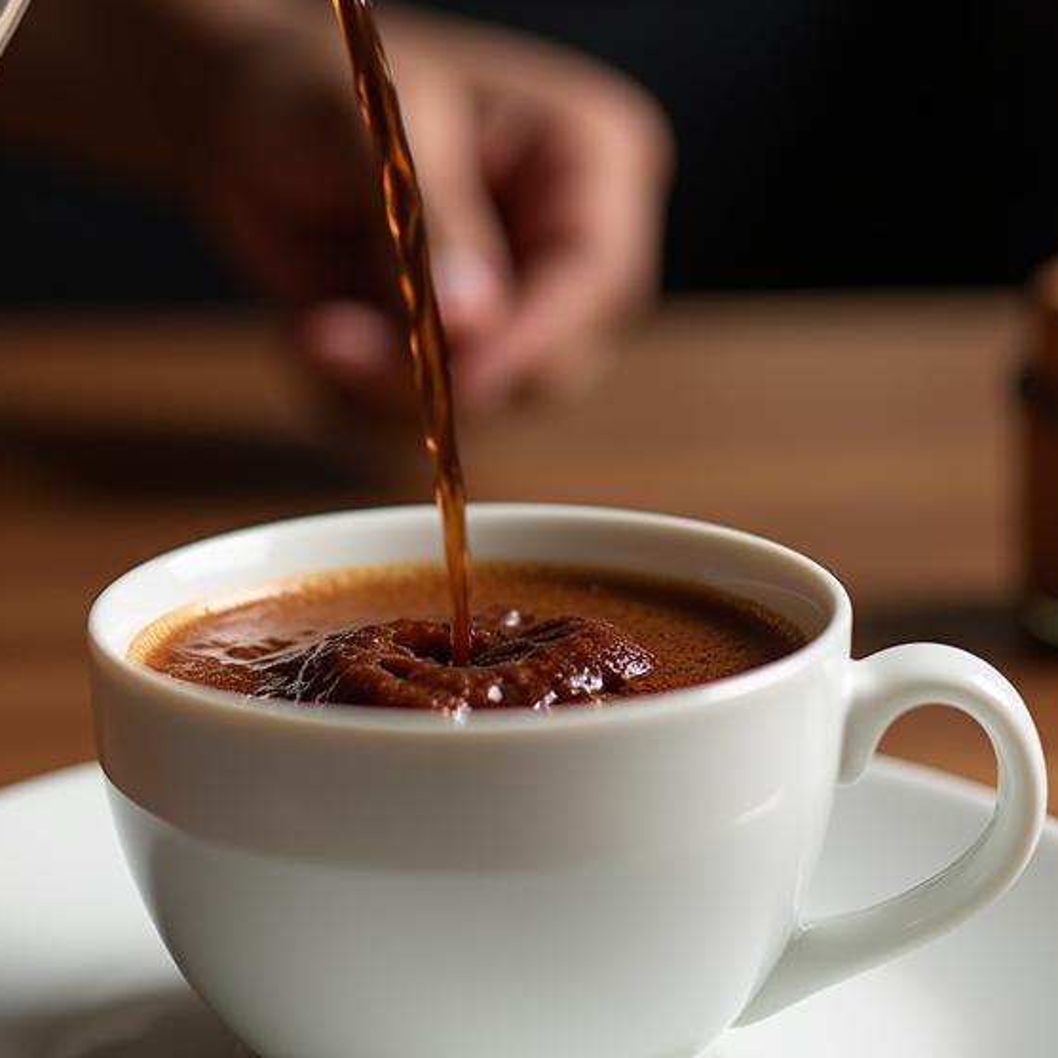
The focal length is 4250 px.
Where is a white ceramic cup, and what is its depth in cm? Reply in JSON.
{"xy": [517, 840], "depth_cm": 49.3}
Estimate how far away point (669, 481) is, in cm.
80.7
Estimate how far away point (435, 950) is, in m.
0.498
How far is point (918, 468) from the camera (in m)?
0.815
